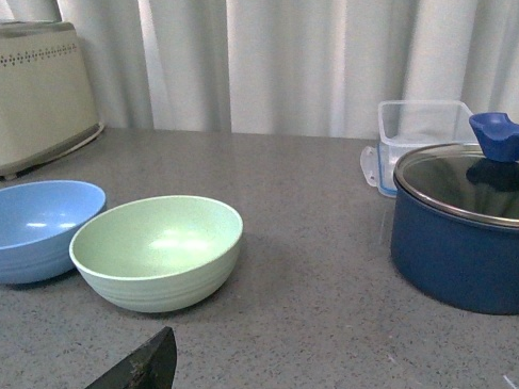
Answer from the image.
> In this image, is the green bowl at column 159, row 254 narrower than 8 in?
yep
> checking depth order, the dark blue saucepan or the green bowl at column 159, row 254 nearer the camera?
dark blue saucepan
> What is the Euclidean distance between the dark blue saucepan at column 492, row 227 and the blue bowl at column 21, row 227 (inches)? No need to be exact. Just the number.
17
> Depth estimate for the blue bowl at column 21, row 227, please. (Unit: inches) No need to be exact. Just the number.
17
